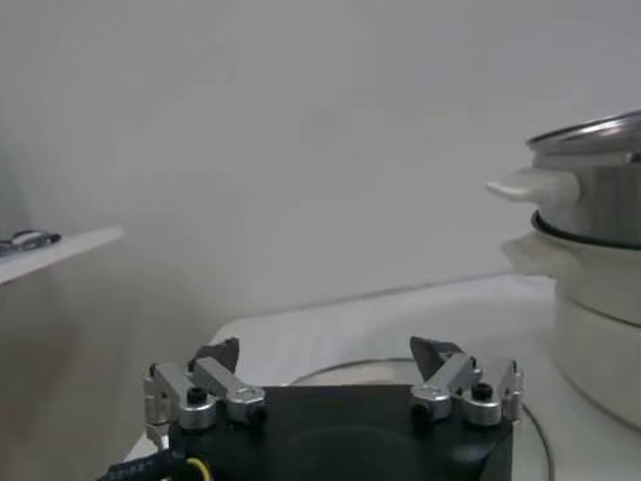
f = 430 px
End to end, the cream oblong handle near <548, 187> spans about 0.072 m.
